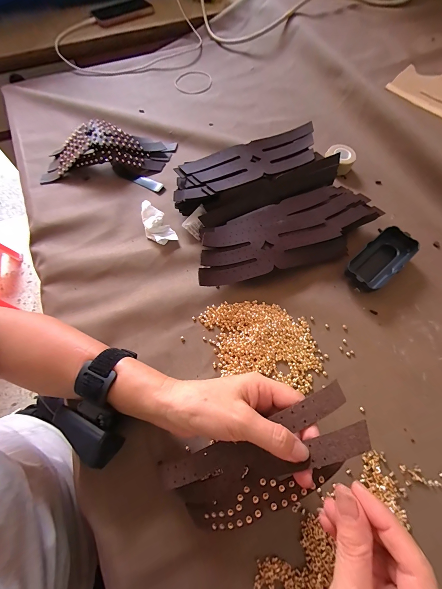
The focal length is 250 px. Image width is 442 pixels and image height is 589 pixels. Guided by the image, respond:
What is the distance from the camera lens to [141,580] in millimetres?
223

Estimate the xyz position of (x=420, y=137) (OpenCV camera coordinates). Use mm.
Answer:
(324, -255, 410)

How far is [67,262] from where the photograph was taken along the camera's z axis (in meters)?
0.341

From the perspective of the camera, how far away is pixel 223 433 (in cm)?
19.4

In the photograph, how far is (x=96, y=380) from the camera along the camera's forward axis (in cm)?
22.5

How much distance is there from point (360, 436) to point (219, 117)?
54.7cm

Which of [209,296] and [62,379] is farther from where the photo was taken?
[209,296]

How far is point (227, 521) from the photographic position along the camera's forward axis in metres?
0.212

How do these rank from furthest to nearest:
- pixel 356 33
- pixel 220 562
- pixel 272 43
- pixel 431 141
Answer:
pixel 272 43, pixel 356 33, pixel 431 141, pixel 220 562

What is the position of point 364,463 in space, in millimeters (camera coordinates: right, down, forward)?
(151, 178, 266)

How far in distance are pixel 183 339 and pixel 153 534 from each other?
0.187 meters

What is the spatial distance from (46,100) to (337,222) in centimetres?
57.0

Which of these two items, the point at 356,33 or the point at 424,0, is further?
the point at 424,0

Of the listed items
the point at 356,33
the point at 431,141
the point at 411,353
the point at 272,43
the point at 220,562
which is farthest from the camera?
the point at 272,43

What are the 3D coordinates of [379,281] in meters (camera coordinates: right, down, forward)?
(0.217, -0.017, 0.346)

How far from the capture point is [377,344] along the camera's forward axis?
0.321m

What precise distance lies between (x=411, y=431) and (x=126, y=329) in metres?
0.349

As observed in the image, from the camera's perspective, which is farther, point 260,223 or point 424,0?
point 424,0

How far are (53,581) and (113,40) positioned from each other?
0.883 meters

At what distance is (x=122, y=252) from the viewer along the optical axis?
1.166ft

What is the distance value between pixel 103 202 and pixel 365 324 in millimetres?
420

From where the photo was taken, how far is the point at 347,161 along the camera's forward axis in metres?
0.416

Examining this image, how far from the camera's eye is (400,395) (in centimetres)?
29.8
